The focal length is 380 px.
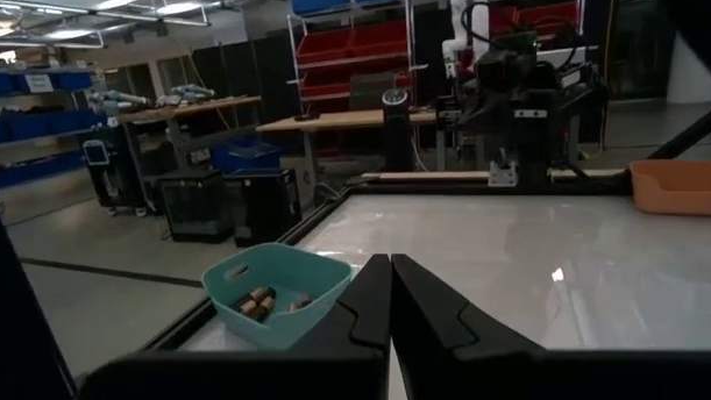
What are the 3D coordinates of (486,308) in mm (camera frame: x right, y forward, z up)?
(138, 395, -115)

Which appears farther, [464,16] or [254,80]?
[254,80]

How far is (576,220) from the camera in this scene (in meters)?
0.580

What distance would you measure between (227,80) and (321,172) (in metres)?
1.906

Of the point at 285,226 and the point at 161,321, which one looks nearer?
the point at 161,321

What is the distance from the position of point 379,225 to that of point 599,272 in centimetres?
32.4

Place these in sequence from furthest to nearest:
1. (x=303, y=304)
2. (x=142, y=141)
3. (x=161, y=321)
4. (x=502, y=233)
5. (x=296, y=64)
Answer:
1. (x=296, y=64)
2. (x=142, y=141)
3. (x=161, y=321)
4. (x=502, y=233)
5. (x=303, y=304)

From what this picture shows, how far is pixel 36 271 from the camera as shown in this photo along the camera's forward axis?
8.821 feet

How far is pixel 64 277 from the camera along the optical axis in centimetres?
255.0

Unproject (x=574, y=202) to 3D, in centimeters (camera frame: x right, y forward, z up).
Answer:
(37.7, 64.9, -0.5)

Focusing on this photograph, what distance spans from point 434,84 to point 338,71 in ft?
3.210

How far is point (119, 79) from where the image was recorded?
4.999m

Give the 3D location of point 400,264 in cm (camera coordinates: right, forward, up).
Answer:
(1.2, 9.6, -1.6)

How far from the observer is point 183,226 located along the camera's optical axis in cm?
296.5

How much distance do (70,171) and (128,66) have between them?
1569 mm

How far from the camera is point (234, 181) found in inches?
104.39

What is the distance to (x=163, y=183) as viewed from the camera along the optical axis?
289.9 cm

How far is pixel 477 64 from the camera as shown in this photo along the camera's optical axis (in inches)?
22.91

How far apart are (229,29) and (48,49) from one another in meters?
2.381

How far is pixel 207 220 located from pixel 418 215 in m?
2.520

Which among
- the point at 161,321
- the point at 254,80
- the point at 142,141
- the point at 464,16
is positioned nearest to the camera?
the point at 161,321

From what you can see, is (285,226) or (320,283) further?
(285,226)

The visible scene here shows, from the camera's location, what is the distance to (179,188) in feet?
9.377
